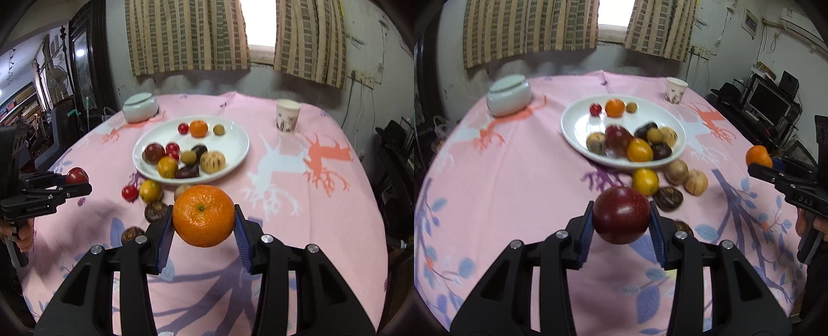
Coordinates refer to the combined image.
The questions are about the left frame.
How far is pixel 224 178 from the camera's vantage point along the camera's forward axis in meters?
0.29

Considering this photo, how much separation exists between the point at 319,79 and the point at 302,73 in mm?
104

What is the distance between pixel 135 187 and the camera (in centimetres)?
27.0

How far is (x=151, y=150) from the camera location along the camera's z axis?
0.913 feet

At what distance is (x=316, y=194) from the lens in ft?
0.74

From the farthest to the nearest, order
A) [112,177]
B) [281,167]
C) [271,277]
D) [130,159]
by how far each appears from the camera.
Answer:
[130,159] > [112,177] > [281,167] > [271,277]

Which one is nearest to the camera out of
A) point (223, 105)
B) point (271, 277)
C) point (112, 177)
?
point (271, 277)

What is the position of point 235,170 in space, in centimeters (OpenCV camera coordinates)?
(5.9, 0.3, 30.4)

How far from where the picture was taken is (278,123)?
1.250 feet

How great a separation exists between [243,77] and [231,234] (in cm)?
101.1

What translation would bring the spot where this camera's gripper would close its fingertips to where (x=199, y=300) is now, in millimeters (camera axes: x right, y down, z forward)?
(-8, 122, 13)

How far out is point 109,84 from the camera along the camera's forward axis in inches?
46.54

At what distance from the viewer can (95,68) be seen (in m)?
0.95

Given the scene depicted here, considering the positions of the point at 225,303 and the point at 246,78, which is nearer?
the point at 225,303

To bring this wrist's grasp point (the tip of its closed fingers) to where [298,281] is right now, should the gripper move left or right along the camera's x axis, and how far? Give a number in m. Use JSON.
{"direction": "right", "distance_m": 0.046}

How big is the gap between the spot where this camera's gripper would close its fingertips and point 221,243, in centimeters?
9.9

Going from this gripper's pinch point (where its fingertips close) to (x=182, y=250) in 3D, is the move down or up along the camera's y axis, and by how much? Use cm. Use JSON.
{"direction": "down", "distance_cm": 7.5}

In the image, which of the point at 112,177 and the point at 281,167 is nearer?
the point at 281,167

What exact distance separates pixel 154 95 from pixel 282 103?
3.838ft

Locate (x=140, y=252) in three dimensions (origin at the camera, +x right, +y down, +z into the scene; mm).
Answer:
(-32, 41, 66)

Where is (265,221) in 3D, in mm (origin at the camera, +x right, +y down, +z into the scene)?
(90, 79, 215)

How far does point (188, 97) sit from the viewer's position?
65.0 cm

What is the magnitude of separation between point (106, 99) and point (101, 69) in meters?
0.32

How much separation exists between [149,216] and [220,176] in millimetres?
146

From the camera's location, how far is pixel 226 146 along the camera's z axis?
0.36 meters

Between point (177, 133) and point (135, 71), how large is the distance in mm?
1055
